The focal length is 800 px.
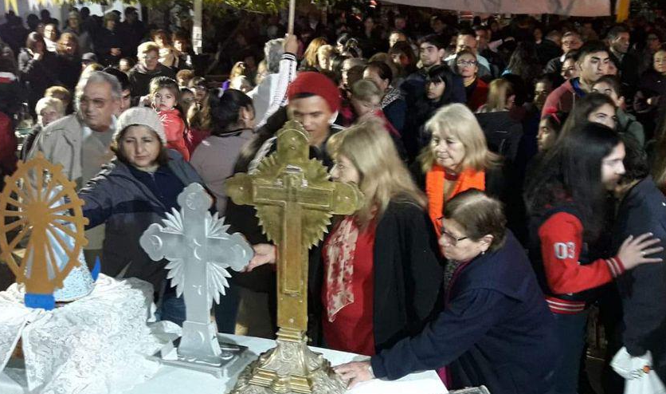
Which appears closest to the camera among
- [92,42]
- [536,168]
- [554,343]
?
[554,343]

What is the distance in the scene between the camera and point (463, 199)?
100 inches

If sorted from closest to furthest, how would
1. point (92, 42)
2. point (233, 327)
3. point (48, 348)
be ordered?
1. point (48, 348)
2. point (233, 327)
3. point (92, 42)

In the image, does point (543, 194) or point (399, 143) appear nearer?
point (543, 194)

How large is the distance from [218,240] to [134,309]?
411 mm

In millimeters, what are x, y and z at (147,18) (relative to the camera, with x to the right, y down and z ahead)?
(-3325, -3197, 14345)

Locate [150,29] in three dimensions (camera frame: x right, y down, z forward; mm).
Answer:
(-2782, -2563, 12213)

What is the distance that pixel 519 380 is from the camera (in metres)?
2.69

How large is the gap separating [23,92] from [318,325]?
5.69m

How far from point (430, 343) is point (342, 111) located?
3.56 m

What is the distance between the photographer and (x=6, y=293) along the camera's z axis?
2521 mm

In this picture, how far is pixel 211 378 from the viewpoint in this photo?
7.74 ft

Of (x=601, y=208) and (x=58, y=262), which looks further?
(x=601, y=208)

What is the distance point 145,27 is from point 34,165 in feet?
34.8

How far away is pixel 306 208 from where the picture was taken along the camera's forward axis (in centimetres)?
219

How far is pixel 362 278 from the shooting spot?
277 centimetres

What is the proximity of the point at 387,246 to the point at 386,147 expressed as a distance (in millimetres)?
346

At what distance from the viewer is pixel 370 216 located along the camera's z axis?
2.75 m

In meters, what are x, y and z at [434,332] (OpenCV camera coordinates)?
(0.31, 0.41, 2.44)

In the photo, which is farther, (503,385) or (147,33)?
(147,33)

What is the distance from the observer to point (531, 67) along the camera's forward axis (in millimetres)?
7959

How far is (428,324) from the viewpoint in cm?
251

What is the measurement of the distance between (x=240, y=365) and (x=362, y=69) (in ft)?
15.0
